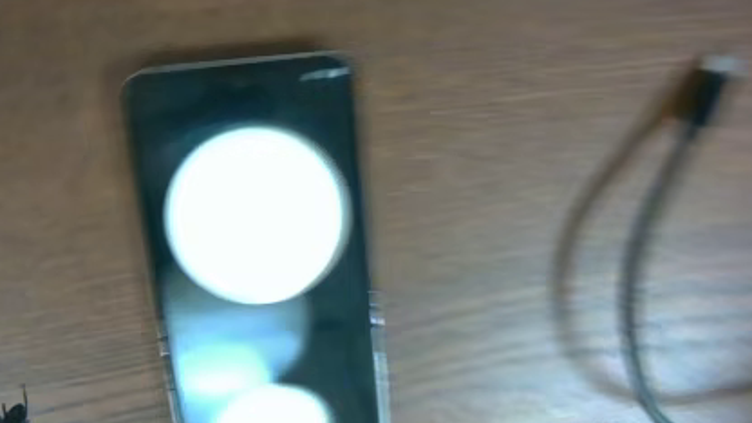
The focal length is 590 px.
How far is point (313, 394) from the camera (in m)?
0.20
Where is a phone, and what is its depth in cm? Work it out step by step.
Position in the image: (244, 150)
Endpoints: (157, 311), (370, 288)
Size in the image = √((370 - 157)² + (311 - 288)²) = 214 px
Actual size ≈ 7.0 cm
Depth = focal length · actual size / size in the image = 590 · 7.0 / 214 = 19.3 cm
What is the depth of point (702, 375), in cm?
22.5
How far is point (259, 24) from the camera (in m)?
0.18
